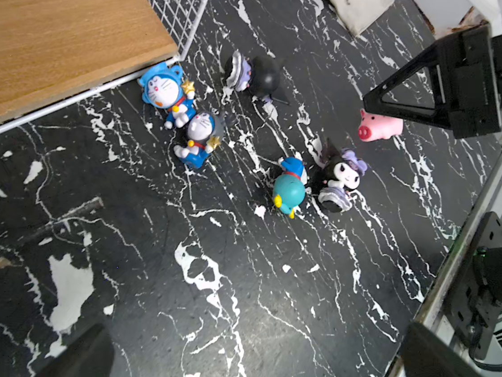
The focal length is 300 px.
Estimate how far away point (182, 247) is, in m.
0.225
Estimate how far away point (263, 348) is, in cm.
23.2
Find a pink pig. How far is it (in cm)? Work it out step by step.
Position in the image: (378, 128)
Opposite edges: (360, 124), (399, 135)
Apparent size = √((399 − 360)² + (135 − 124)²) = 41 px
Actual size ≈ 3.6 cm
Depth = focal length × actual size / apparent size = 300 × 3.6 / 41 = 26.3 cm
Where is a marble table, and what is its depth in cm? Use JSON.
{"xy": [162, 303], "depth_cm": 20.8}
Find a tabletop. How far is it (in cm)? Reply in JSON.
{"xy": [248, 339], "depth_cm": 22.8}
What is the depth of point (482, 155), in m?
0.503
